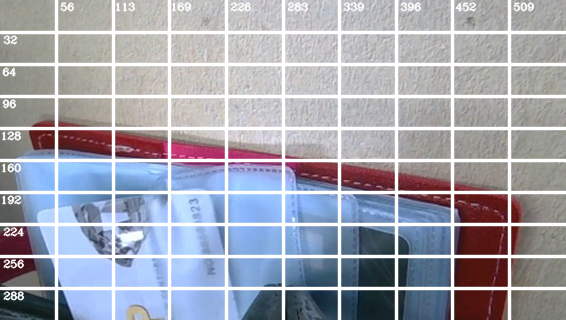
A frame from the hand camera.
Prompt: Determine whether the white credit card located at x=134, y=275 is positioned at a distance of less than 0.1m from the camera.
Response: no

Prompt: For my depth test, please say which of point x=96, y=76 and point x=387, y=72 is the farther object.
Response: point x=96, y=76

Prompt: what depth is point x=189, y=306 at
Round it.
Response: about 0.16m

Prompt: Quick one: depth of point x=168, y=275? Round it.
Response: about 0.16m

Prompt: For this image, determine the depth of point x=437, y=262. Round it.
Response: about 0.13m

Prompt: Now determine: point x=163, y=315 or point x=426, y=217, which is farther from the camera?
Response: point x=163, y=315

